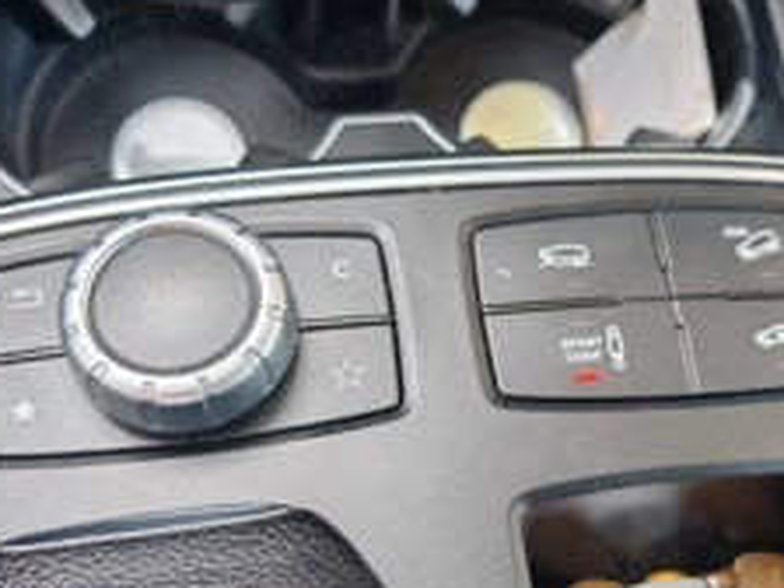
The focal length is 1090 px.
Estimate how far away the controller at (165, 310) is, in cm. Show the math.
Edge pixels: (60, 323), (297, 323)
True span ≈ 4.7 cm
Span in the image = 297 − 60 = 237 px
Distance = focal length × true span / span in the image = 1090 × 4.7 / 237 = 21.6 cm
